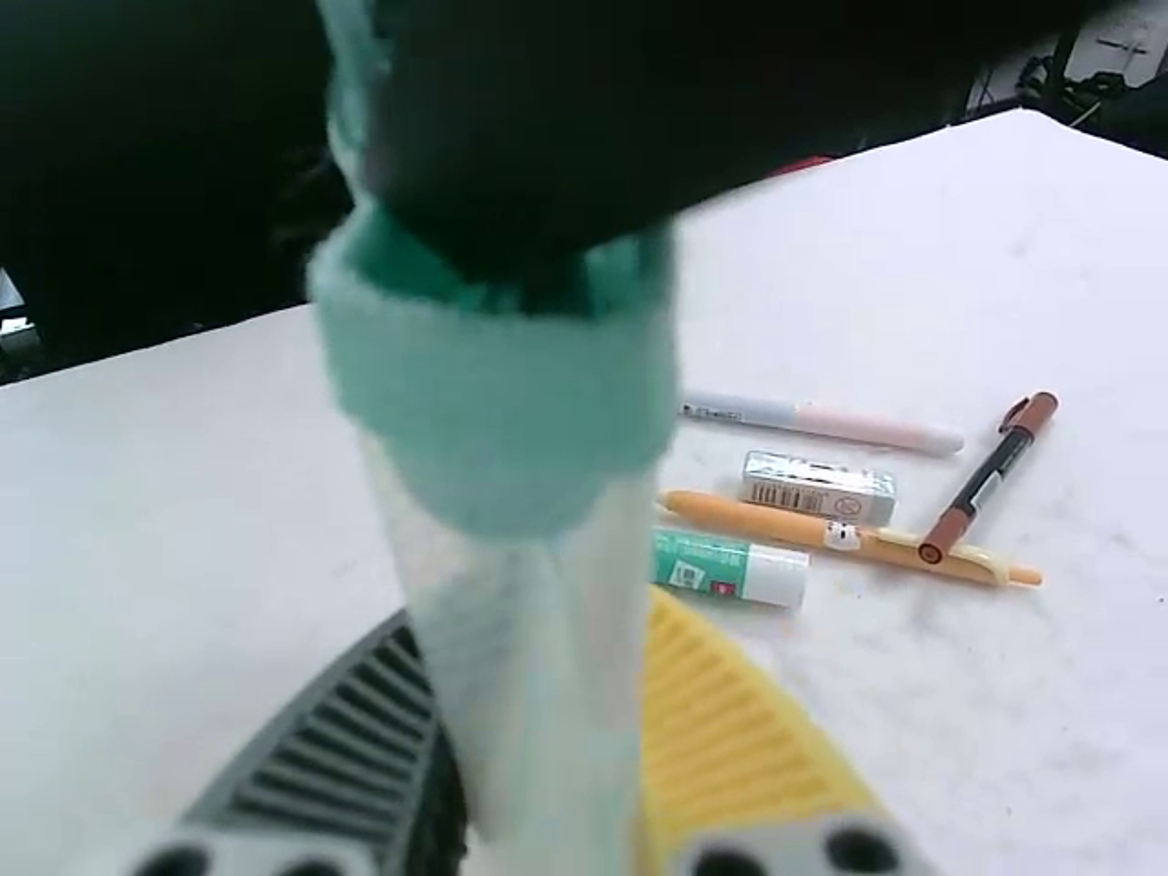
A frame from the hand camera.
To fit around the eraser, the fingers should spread 2 centimetres.
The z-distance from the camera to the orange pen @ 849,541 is 32 centimetres.
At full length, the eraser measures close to 6 centimetres.
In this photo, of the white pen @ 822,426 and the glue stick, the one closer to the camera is the glue stick.
